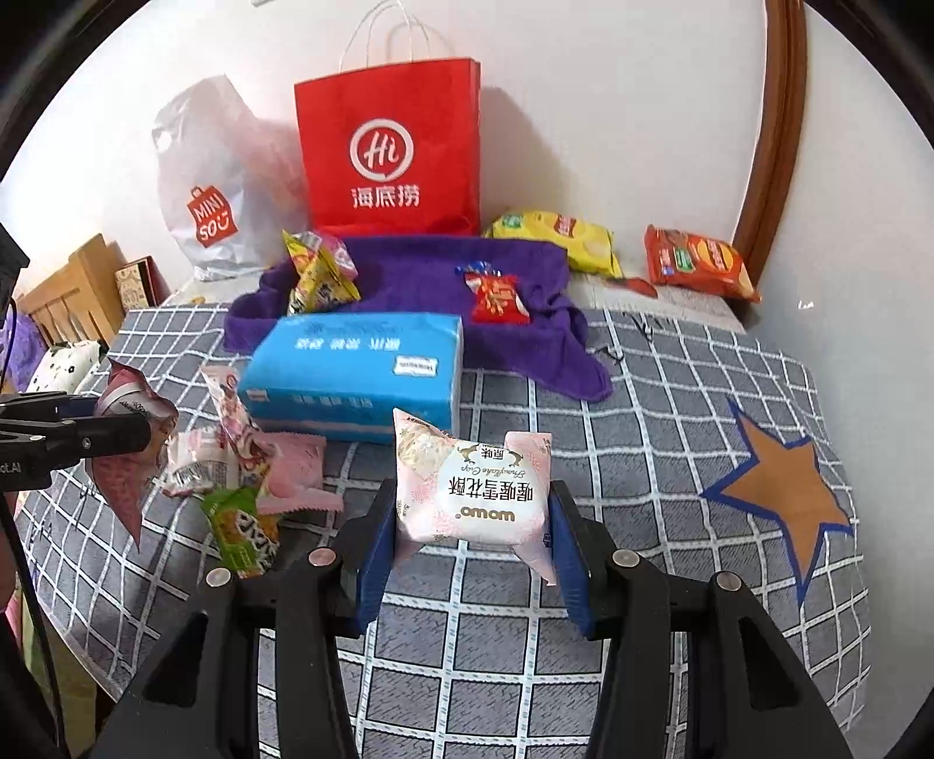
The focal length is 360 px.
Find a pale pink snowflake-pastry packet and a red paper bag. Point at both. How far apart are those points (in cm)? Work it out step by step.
Pale pink snowflake-pastry packet: at (455, 488), depth ≈ 10.1 cm
Red paper bag: at (390, 138), depth ≈ 34.2 cm
Gap in the image plane ≈ 35.0 cm
Depth gap = 34.2 - 10.1 = 24.1 cm
Straight-line distance = √(gap in the image plane² + depth gap²) = √(35.0² + 24.1²) = 42.5 cm
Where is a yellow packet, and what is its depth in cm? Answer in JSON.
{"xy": [588, 243], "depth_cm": 43.2}
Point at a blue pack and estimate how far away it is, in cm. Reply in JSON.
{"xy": [332, 375], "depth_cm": 21.6}
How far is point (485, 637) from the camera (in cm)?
15.8
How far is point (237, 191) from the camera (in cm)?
34.7
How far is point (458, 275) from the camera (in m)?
0.408
